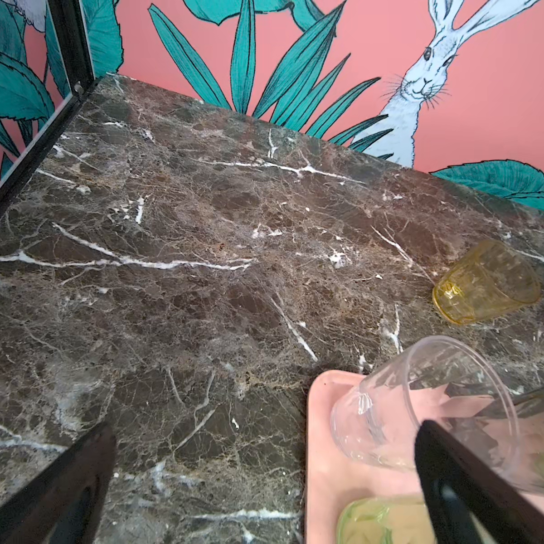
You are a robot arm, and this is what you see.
Relative to the gripper, the amber tumbler at x=490, y=284 is on the right.
To grasp the pink tray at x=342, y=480, the jaws have to slide right.
The camera is separated from the amber tumbler at x=490, y=284 by 14 inches.
